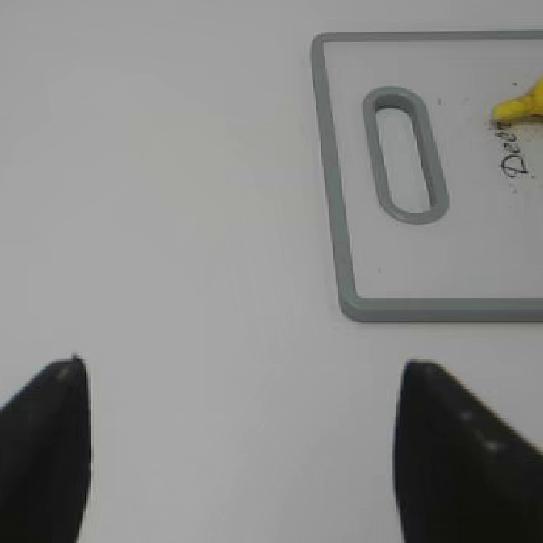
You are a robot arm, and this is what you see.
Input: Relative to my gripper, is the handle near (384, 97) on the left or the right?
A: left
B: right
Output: B
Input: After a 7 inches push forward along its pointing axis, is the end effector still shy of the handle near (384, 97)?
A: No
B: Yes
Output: B
